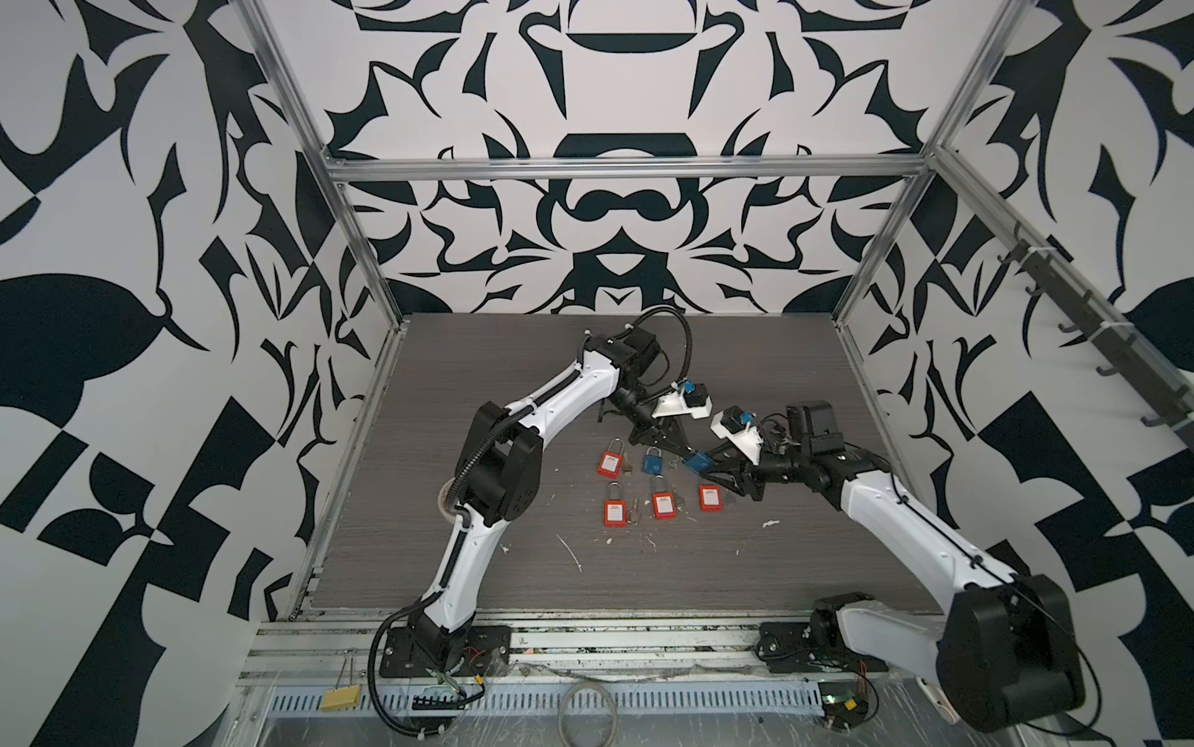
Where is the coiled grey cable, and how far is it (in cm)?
(561, 703), 69.8 cm
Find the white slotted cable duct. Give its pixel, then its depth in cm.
(395, 700), 71.4 cm
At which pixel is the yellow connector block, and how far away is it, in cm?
(347, 695), 71.7 cm
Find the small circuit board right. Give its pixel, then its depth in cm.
(843, 705), 71.3 cm
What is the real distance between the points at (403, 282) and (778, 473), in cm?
99.6
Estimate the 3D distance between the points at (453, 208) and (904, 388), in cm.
107.5
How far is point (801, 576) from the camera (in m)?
0.84
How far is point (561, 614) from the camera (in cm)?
81.0
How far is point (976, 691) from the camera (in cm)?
41.6
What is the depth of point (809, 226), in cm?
109.7
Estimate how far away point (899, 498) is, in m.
0.55
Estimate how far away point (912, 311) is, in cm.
101.9
